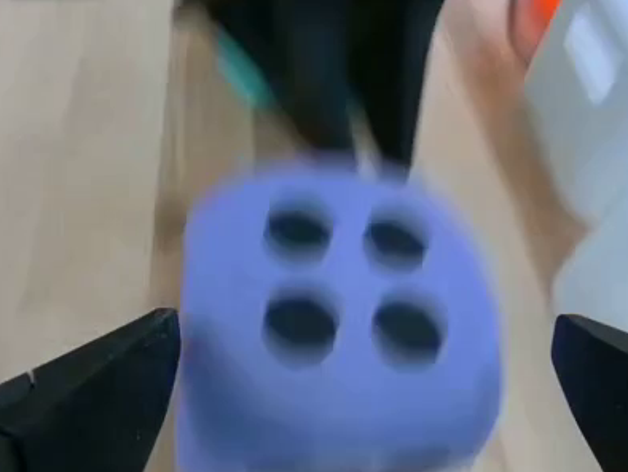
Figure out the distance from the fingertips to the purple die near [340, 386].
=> That's about 1.3cm.
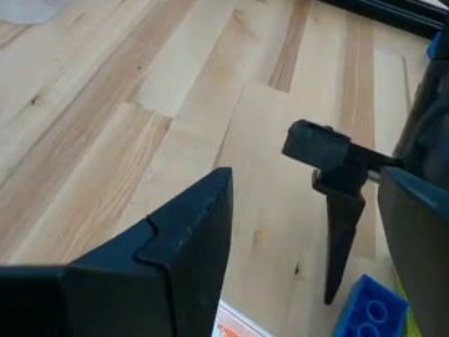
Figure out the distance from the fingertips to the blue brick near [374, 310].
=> That's about 17.4cm.
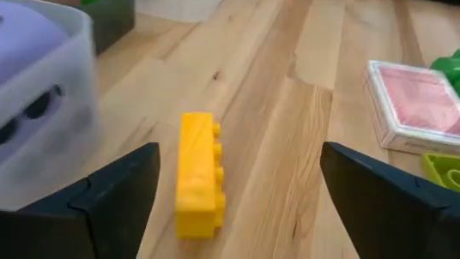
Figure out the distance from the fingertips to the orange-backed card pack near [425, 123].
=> That's about 16.2cm.
